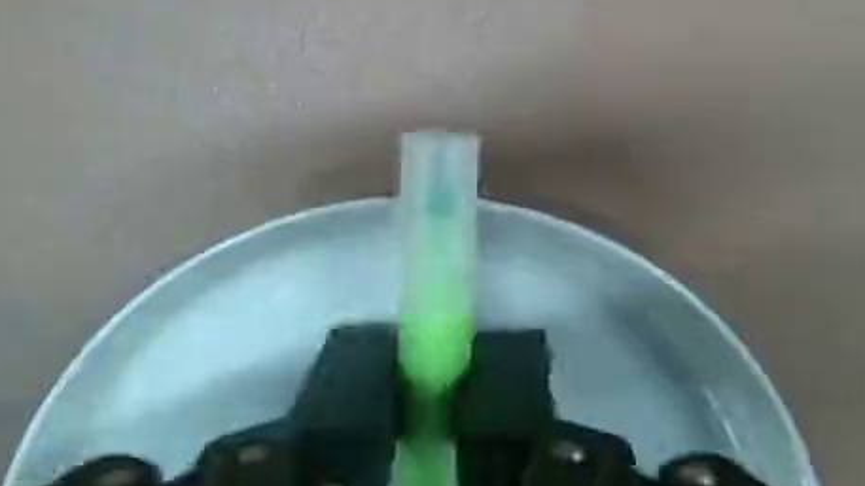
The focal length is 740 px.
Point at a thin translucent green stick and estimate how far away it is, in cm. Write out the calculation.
Pixel: (436, 265)
Edge pixels: (396, 357), (469, 360)
Span in the image = sqrt((469 - 396)^2 + (360 - 357)^2) = 73 px
Actual span: about 1.4 cm
Distance = focal length * actual span / span in the image = 740 * 1.4 / 73 = 14.2 cm
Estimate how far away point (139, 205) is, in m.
0.172
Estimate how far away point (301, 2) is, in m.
0.173
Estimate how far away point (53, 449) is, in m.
0.156
